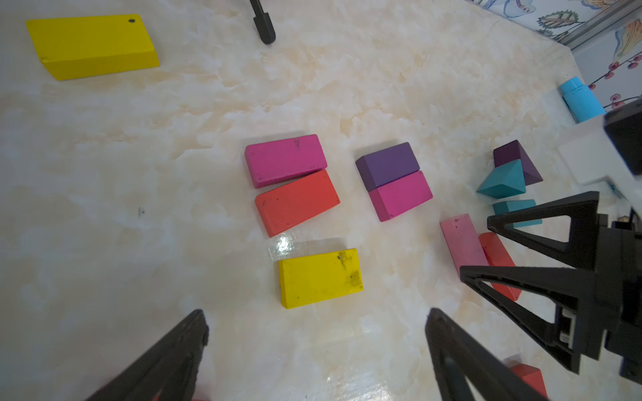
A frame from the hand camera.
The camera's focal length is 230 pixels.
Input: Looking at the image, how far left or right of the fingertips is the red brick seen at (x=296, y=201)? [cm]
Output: 1.6cm left.
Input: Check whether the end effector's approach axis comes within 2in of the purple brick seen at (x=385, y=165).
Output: No.
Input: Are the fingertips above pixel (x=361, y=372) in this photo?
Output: Yes.
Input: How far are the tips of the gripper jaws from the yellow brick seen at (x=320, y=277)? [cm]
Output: 6.5cm.
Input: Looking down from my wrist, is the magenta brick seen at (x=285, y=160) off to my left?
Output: Yes.
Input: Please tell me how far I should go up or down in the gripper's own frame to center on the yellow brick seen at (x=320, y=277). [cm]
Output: 3.3cm down.
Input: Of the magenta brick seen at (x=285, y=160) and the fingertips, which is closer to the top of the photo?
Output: The magenta brick seen at (x=285, y=160).
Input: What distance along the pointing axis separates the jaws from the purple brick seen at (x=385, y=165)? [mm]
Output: 135mm.
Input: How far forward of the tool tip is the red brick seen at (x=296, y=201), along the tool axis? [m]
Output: 0.086m.
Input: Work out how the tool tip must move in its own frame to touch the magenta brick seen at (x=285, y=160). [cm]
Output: 2.5cm left, 3.2cm up, 10.4cm forward.
